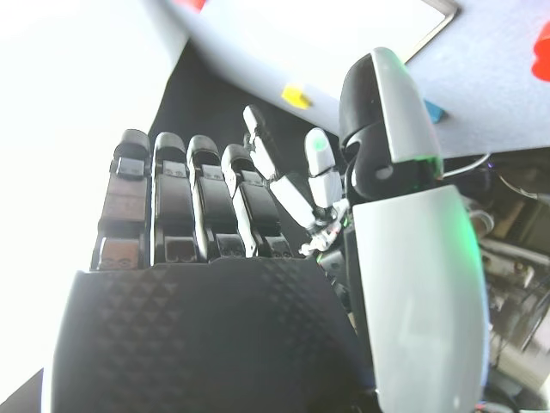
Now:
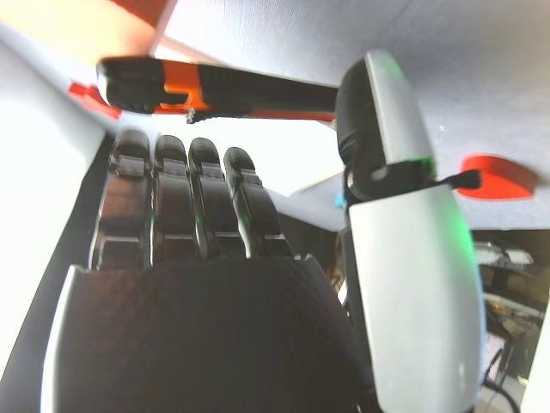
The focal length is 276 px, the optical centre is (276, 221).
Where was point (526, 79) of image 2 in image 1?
out of view
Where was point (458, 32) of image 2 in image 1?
out of view
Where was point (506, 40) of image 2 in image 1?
out of view
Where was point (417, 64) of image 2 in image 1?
out of view
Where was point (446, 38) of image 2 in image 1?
out of view
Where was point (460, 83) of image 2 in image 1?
out of view
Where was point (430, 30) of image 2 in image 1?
out of view
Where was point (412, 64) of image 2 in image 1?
out of view
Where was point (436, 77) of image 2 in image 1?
out of view
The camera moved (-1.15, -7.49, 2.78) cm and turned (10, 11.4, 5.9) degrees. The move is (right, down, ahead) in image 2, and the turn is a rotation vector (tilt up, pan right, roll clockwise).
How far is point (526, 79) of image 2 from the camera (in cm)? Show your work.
In image 1: out of view, so can't triangulate
Estimated depth ≈ 12.8 cm
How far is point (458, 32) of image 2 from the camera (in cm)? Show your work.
In image 1: out of view, so can't triangulate
Estimated depth ≈ 11.8 cm
